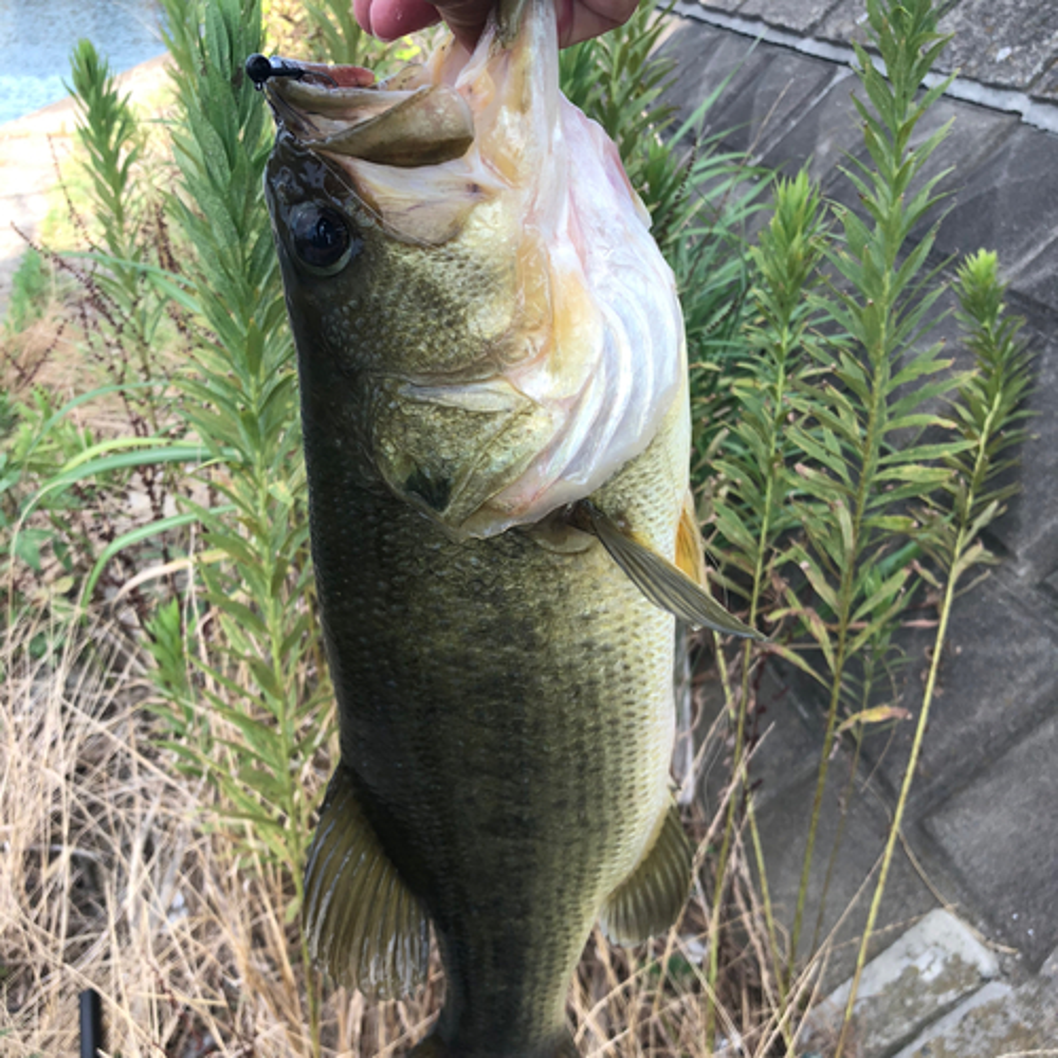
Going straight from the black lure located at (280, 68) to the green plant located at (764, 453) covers 398 millimetres.
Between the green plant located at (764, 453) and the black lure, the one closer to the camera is the black lure.
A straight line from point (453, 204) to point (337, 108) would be 68 millimetres long.
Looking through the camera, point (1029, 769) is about 901 millimetres away.
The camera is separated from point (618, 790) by 750 millimetres.
